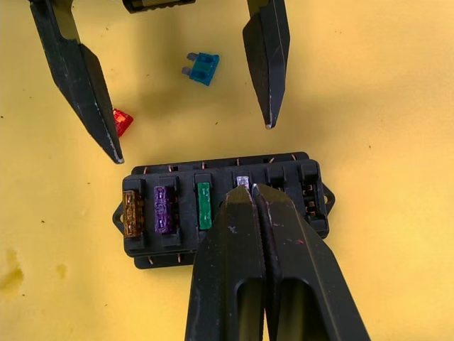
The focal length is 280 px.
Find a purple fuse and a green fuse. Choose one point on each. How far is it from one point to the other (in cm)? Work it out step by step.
Purple fuse: pixel (163, 206), depth ≈ 11.6 cm
Green fuse: pixel (202, 186), depth ≈ 11.8 cm
Offset in the image plane ≈ 1.8 cm
Depth offset = 11.8 - 11.6 = 0.2 cm
Total distance = √(offset in the image plane² + depth offset²) = √(1.8² + 0.2²) = 1.8 cm
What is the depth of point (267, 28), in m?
0.119
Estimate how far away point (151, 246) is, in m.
0.120
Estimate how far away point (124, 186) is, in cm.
12.2
